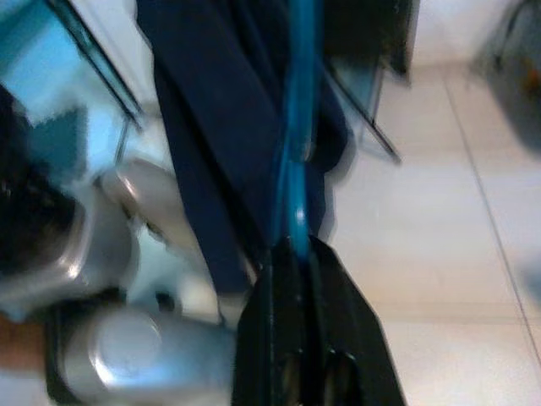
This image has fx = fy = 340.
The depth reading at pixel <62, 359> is 0.29 m.
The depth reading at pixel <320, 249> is 0.09 m.
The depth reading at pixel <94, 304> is 0.31 m.
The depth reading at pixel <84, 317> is 0.30 m.
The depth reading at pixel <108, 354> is 0.29 m.
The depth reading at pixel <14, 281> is 0.27 m.
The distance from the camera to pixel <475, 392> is 0.76 m.
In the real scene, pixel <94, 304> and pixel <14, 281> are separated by 0.07 m, point to point.
